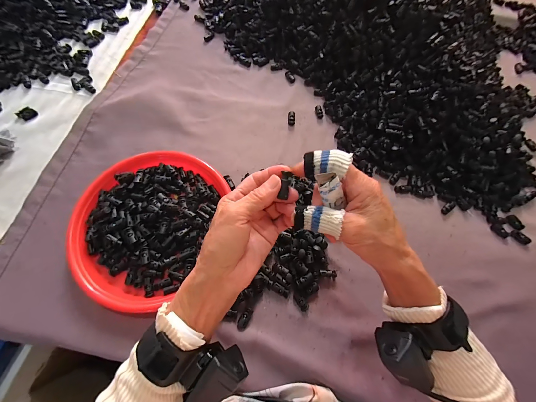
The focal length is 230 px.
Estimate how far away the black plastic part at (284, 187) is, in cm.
22.2
